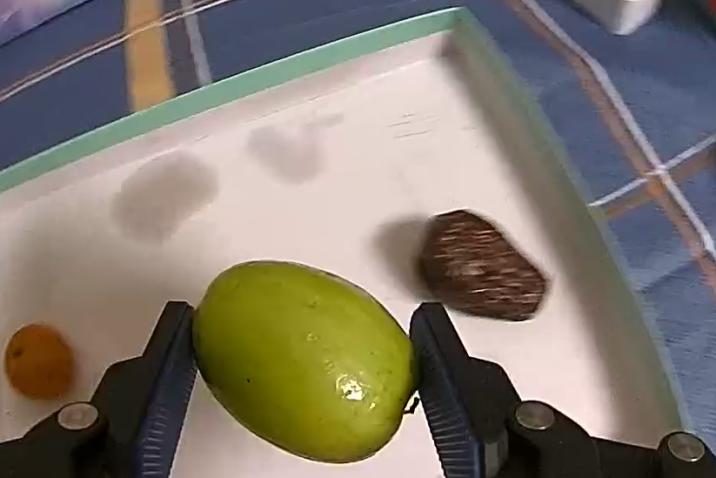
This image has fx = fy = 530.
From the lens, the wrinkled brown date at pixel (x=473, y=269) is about seven inches away.
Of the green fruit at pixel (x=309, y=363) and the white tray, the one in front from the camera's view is the green fruit.
